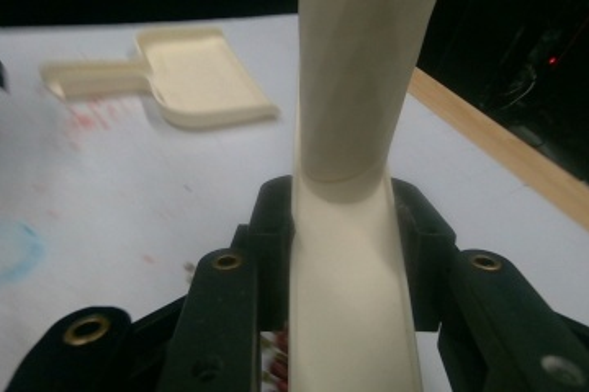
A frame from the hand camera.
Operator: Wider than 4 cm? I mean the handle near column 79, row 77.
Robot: No
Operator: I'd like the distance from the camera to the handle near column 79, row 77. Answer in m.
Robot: Approximately 0.301 m
